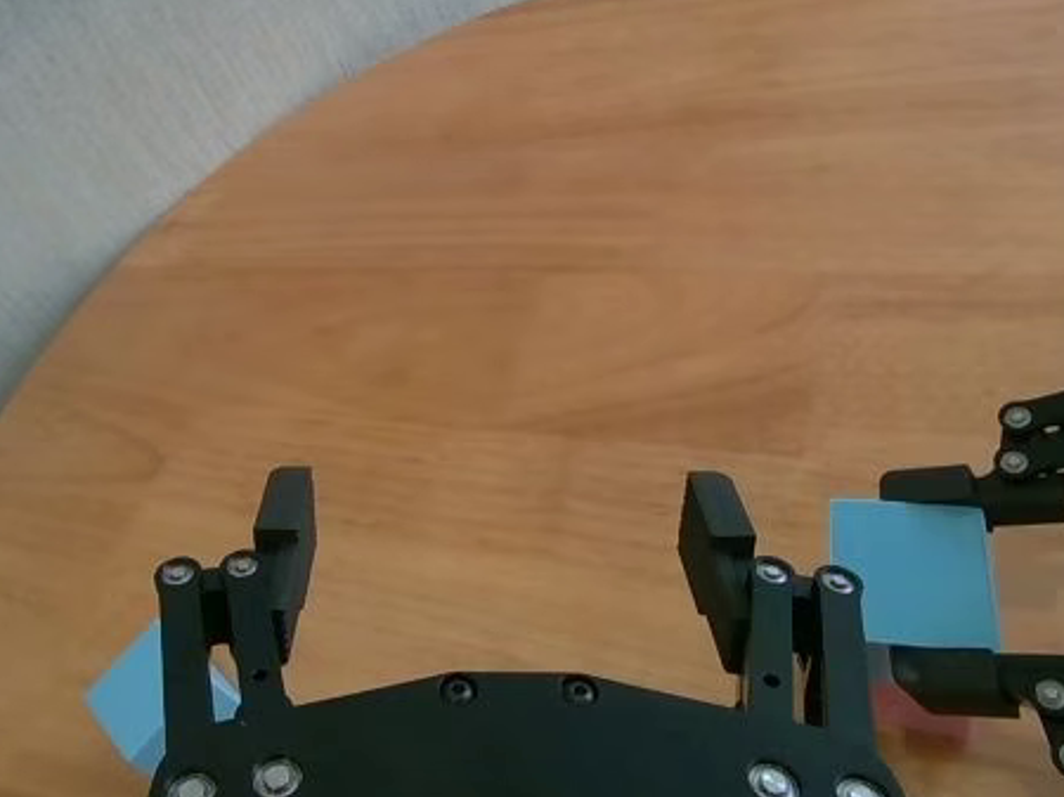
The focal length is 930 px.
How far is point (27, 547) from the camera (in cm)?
36.7
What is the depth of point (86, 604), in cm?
33.7
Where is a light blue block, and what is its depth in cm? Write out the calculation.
Pixel: (920, 559)
Edge pixels: (912, 643), (917, 504)
Apparent size = √((917 − 912)² + (643 − 504)²) = 139 px
Physical size ≈ 2.9 cm
Distance from the camera = focal length × physical size ÷ apparent size = 930 × 2.9 ÷ 139 = 19.4 cm
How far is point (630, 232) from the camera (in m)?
0.37
